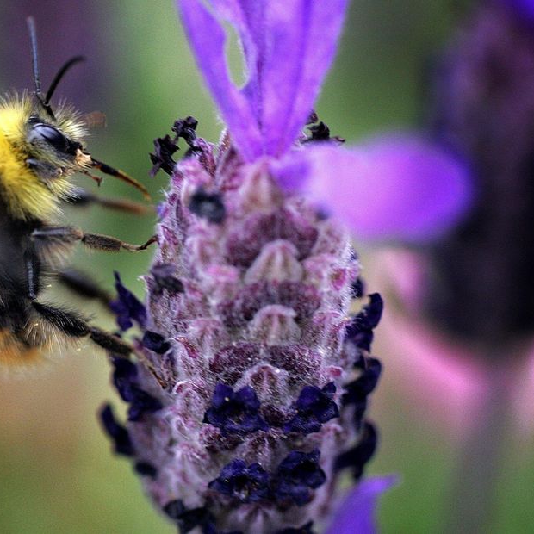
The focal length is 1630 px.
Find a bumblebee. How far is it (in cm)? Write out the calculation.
Location: (15, 226)
Edge pixels: (6, 363), (28, 18)
Apparent size = sqrt((28 - 6)^2 + (363 - 18)^2) = 346 px
True size: about 1.9 cm
Depth = focal length * true size / apparent size = 1630 * 1.9 / 346 = 9.0 cm
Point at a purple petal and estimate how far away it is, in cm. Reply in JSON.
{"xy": [391, 187], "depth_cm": 6.9}
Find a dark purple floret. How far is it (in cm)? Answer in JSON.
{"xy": [362, 385], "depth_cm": 7.5}
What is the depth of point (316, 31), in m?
0.070
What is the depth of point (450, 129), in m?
0.105
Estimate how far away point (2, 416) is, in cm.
12.9
